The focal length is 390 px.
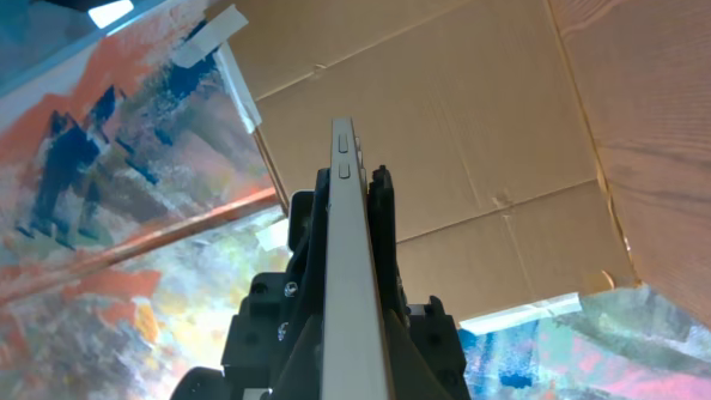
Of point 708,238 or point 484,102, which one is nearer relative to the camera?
point 708,238

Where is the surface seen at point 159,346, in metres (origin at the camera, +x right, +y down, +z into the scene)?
(-0.498, 0.373, 0.964)

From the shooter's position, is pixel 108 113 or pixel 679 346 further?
pixel 108 113

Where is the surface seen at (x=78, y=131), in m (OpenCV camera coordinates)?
(-0.656, -0.163, 0.887)

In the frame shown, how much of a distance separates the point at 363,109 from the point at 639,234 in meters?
0.52

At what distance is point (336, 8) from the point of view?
2.386ft

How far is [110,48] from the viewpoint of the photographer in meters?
0.84

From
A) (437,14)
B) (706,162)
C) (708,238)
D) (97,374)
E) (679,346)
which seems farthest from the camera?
(97,374)

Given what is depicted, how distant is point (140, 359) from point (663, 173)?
1.15m

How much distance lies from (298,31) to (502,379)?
32.47 inches

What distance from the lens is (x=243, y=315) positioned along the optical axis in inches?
7.14

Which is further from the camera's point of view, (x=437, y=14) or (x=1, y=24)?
(x=1, y=24)

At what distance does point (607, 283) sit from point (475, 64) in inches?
18.86

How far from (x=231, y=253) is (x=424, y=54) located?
0.59m

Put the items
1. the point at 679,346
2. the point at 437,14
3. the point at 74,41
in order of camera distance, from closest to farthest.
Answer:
the point at 437,14 < the point at 679,346 < the point at 74,41

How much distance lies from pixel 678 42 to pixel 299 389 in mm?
495

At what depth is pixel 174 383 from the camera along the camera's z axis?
3.196 ft

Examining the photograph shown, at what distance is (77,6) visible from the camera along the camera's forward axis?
0.74 meters

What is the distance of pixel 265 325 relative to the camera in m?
0.18

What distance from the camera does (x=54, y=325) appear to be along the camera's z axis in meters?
1.01

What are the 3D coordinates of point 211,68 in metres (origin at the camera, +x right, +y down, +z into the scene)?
(-0.303, -0.275, 0.801)

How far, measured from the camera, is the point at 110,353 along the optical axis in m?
0.99

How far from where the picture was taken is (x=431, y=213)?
2.566ft
